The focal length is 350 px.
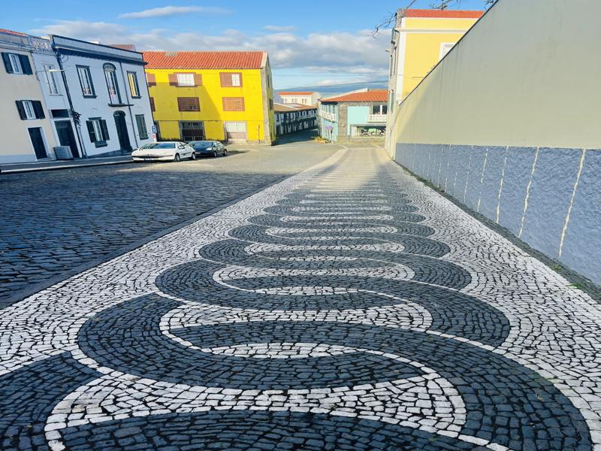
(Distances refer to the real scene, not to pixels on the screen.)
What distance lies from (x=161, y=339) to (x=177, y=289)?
1.22 m

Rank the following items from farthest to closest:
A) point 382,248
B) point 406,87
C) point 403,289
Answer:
point 406,87
point 382,248
point 403,289

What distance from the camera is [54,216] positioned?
827 centimetres

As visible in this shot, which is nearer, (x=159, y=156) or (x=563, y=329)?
(x=563, y=329)

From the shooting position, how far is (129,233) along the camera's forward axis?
705cm

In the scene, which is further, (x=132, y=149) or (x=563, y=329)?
(x=132, y=149)

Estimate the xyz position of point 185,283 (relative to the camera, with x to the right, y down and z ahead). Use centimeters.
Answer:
(-154, 77, 463)

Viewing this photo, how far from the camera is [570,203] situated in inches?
183

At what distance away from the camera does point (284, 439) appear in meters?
2.15

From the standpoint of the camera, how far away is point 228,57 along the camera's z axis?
44844mm

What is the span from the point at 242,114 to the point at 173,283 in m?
43.6

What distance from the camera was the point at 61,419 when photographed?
232 cm

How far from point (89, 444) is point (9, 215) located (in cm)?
866

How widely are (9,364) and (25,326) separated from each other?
0.72m

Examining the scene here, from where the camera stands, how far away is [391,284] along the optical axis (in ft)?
14.5

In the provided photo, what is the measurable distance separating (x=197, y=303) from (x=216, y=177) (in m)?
12.9

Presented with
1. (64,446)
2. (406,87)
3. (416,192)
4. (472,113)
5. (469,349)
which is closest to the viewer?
(64,446)

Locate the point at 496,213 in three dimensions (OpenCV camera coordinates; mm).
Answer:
(4008, -253, 7078)

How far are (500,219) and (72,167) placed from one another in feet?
73.2

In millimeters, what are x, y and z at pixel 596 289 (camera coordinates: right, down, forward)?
(3494, 757, 4090)

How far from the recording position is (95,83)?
27375 millimetres

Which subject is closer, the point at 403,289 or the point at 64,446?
the point at 64,446

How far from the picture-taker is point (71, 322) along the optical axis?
12.0ft
